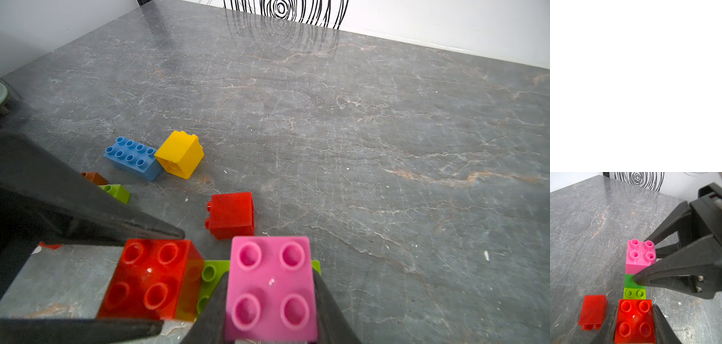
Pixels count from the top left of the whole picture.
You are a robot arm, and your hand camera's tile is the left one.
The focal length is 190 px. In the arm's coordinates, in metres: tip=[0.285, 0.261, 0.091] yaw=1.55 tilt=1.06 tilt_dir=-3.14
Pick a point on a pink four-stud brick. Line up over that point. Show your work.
Pink four-stud brick: pixel (270, 288)
Spot straight below the gripper: (270, 281)
Gap right in the picture ≈ 0.001 m
Gap up in the picture ≈ -0.006 m
Picture right, in the arm's axes = (cos(yaw), sin(yaw)) = (cos(1.55), sin(1.55)) = (0.021, 1.000)
Picture up, in the arm's axes = (-sin(yaw), cos(yaw)) = (-1.000, 0.021)
Move = gap right × picture right + gap up × picture up = 0.001 × (0.021, 1.000) + (-0.006) × (-1.000, 0.021) = (0.006, 0.001) m
Target = tip + move = (0.285, 0.261) + (0.006, 0.001) = (0.291, 0.262) m
Distance to move = √(0.006² + 0.001²) = 0.006 m
Lined up to begin with (within 0.02 m)? 0.006 < 0.02, so yes
